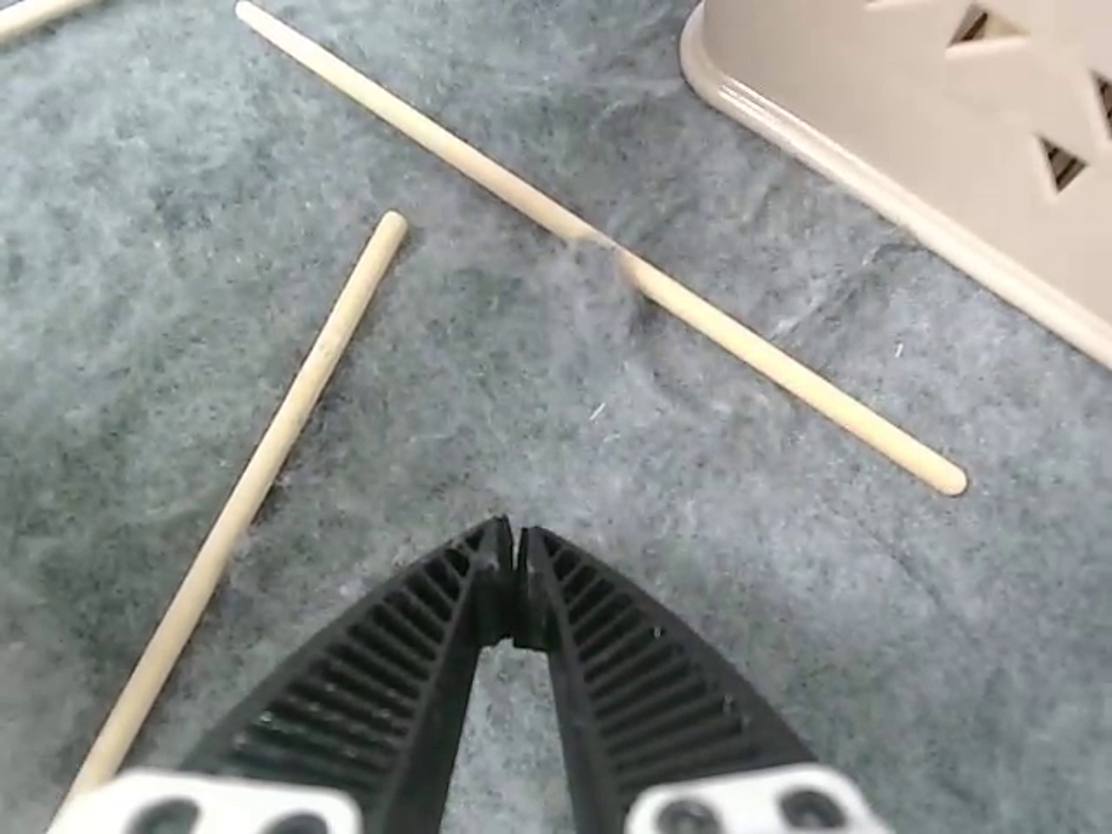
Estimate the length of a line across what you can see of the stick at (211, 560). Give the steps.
True size ≈ 12.7 cm
Endpoints: (87, 789), (400, 216)
Size in pixels = √((400 - 87)² + (789 - 216)²) = 653 px
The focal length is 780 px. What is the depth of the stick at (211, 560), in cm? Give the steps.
Depth = focal length · true size / size in pixels = 780 · 12.7 / 653 = 15.2 cm
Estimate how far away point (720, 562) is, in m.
0.152
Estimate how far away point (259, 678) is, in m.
0.149
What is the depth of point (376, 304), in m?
0.170
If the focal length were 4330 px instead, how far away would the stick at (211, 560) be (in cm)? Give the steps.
Depth = focal length · true size / size in pixels = 4330 · 12.7 / 653 = 84.2 cm
